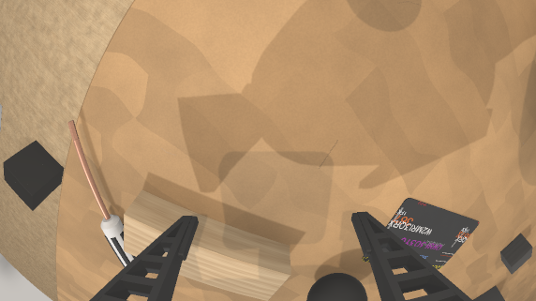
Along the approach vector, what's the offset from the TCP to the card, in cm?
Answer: 1.3 centimeters
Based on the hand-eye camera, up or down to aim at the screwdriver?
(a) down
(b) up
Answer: (a) down
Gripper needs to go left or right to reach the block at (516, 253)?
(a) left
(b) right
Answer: (b) right
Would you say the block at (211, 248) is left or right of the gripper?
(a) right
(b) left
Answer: (b) left
